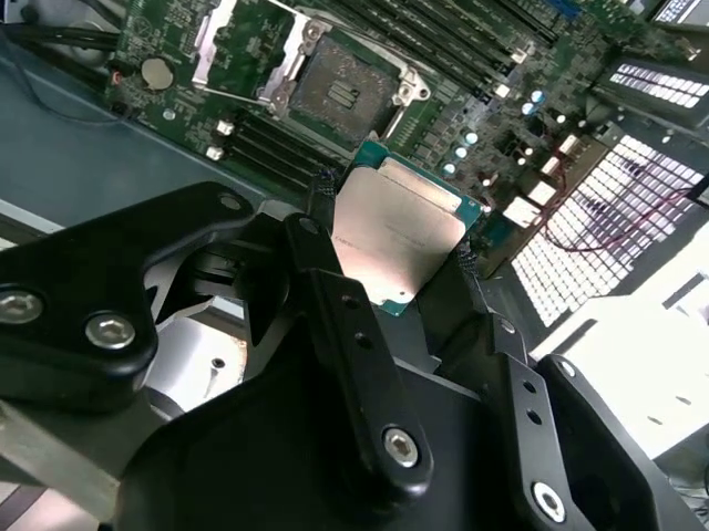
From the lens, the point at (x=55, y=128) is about 27.3 cm away.
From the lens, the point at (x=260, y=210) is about 11.6 cm away.
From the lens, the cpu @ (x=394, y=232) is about 14.2 cm away.
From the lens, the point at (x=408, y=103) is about 29.8 cm away.
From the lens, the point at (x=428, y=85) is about 29.6 cm away.
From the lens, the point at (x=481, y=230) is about 35.2 cm away.
